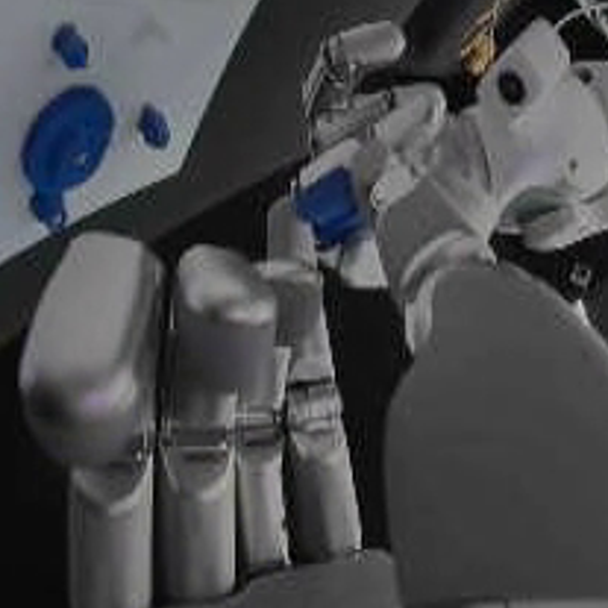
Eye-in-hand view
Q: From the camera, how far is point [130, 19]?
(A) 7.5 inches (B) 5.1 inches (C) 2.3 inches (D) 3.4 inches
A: A
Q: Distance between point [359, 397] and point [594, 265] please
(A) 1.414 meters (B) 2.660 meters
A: B
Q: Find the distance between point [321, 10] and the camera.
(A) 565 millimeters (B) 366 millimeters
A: B
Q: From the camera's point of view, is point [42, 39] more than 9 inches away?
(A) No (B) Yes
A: A
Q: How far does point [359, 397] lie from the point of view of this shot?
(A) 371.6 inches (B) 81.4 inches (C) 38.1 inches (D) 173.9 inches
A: C
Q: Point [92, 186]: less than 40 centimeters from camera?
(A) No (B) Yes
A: B
